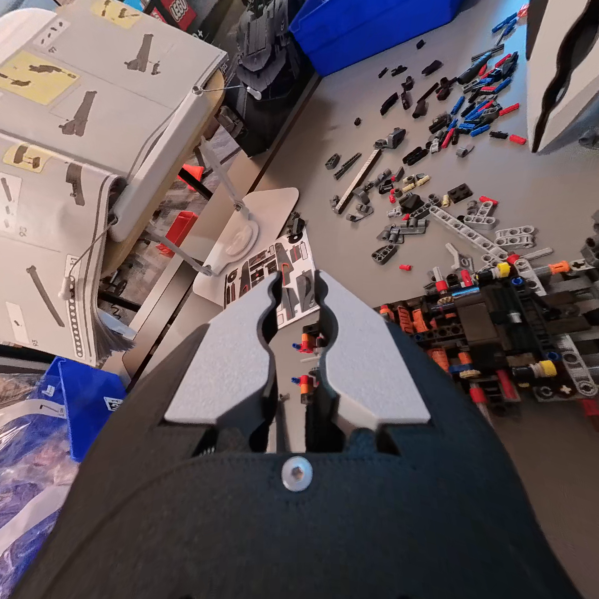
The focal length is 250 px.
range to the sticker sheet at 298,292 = 31.1 centimeters.
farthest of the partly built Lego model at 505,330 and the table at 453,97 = The table.
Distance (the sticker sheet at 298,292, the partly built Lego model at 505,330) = 20.5 centimeters.
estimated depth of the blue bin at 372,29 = 41.8 centimeters.
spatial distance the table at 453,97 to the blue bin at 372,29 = 24.4 centimeters.
